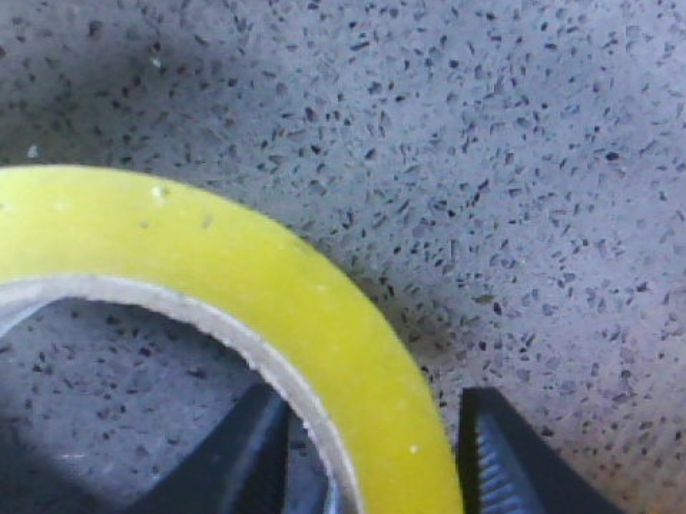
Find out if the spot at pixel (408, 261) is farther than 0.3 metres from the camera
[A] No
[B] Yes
[A]
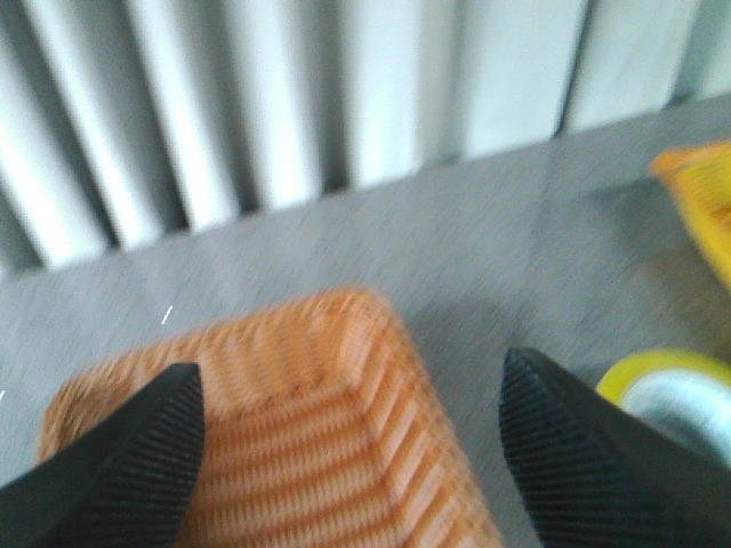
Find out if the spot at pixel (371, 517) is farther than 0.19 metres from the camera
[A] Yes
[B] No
[A]
